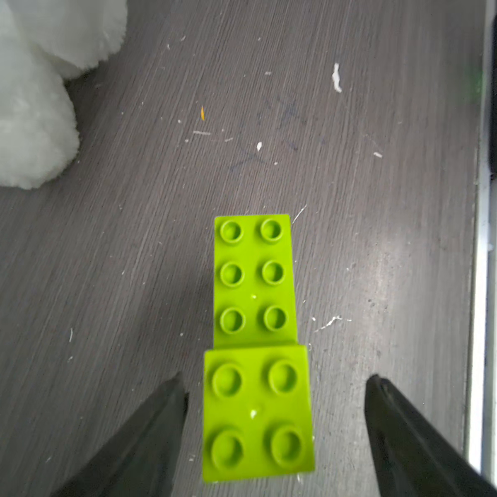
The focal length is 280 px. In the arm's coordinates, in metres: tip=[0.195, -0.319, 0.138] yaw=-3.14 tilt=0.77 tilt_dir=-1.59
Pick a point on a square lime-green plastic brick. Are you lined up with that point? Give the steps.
Square lime-green plastic brick: at (258, 411)
Spot straight below the gripper: (270, 396)
Gap right in the picture ≈ -0.003 m
Gap up in the picture ≈ -0.001 m
Picture right, in the arm's axes = (cos(yaw), sin(yaw)) = (cos(-3.14), sin(-3.14)) = (-1.000, -0.002)
Picture up, in the arm's axes = (-sin(yaw), cos(yaw)) = (0.002, -1.000)
Move = gap right × picture right + gap up × picture up = -0.003 × (-1.000, -0.002) + (-0.001) × (0.002, -1.000) = (0.003, 0.001) m
Target = tip + move = (0.195, -0.319) + (0.003, 0.001) = (0.198, -0.318) m
Length of the move = √(0.003² + 0.001²) = 0.003 m
Lined up (within 0.02 m)? 0.003 < 0.02, so yes
